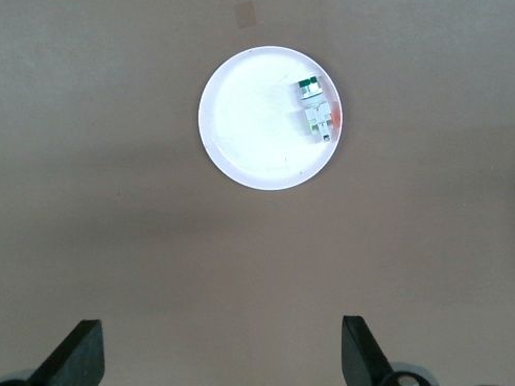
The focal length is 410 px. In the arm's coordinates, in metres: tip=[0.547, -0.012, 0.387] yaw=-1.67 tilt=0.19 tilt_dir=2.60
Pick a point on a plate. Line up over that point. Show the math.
Plate: pixel (258, 138)
Going straight down, the gripper lands at: (266, 144)
Offset right in the picture: about -0.011 m
Offset up in the picture: about 0.009 m
Picture right, in the arm's axes = (cos(yaw), sin(yaw)) = (cos(-1.67), sin(-1.67)) = (-0.099, -0.995)
Picture up, in the arm's axes = (-sin(yaw), cos(yaw)) = (0.995, -0.099)
Move = offset right * picture right + offset up * picture up = -0.011 * (-0.099, -0.995) + 0.009 * (0.995, -0.099) = (0.010, 0.010) m
Goal = tip + move = (0.547, -0.012) + (0.010, 0.010) = (0.557, -0.002) m
Length of the move = sqrt(0.010^2 + 0.010^2) = 0.014 m
Lined up to begin with (within 0.02 m)? 0.014 < 0.02, so yes
